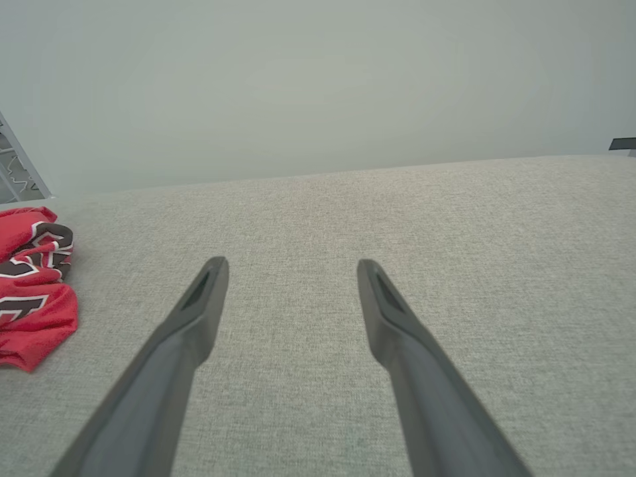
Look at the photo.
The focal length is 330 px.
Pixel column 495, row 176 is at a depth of 35.4 cm.
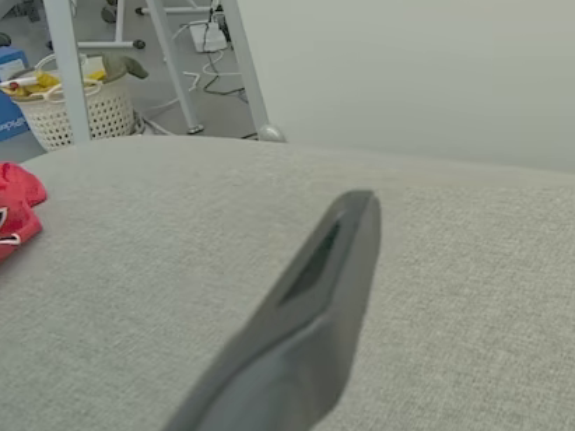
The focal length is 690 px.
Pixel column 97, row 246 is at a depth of 48.3 cm.
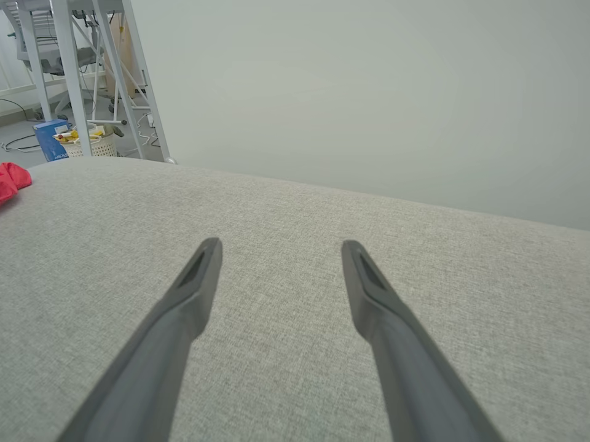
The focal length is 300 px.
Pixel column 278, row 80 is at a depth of 53.8 cm.
